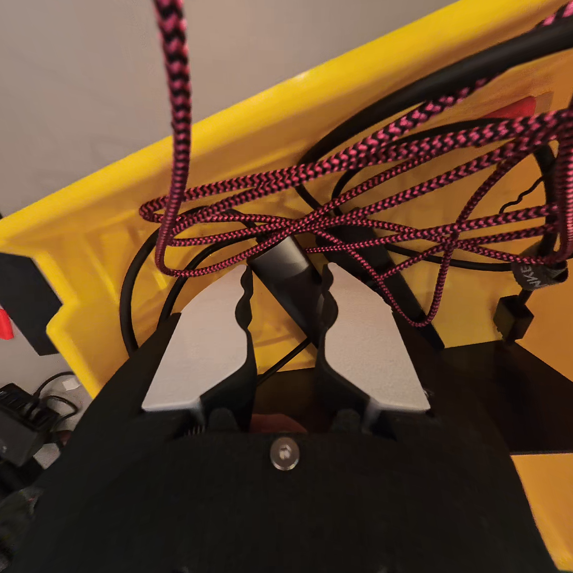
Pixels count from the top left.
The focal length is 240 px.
> Give me the depth of the grey USB hub at pixel <283, 265>. In centimeters, please.
12.7
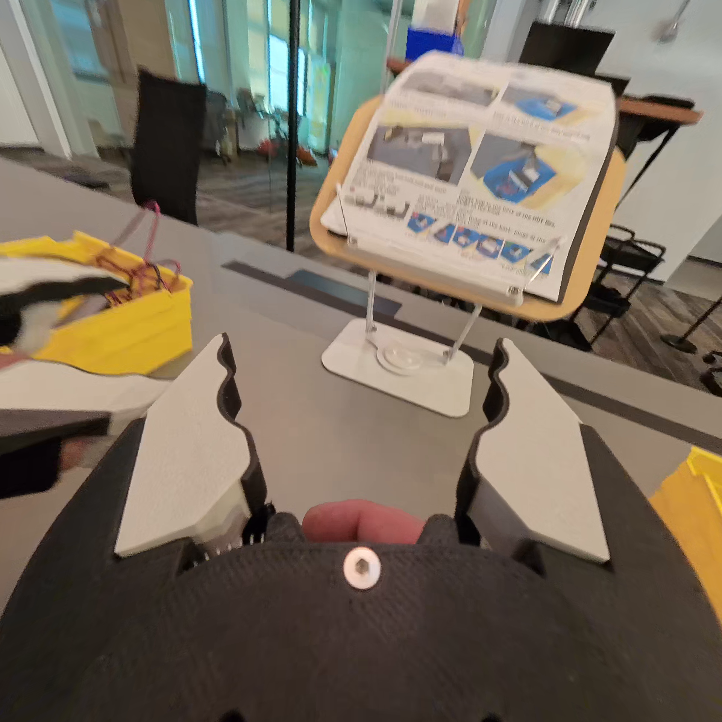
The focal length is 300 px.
> Give me the depth of the table at pixel <332, 430>. In centimeters, please.
36.3
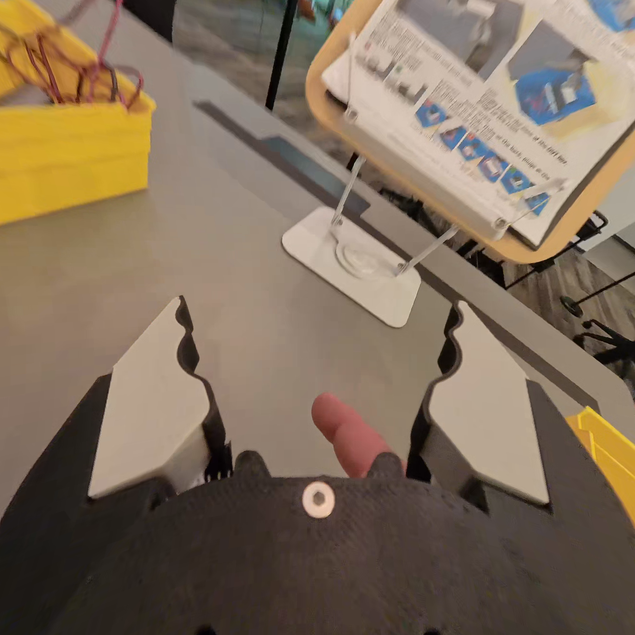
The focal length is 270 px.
> Give me the depth of the spot at <3, 145>. In centimeters, please.
20.8
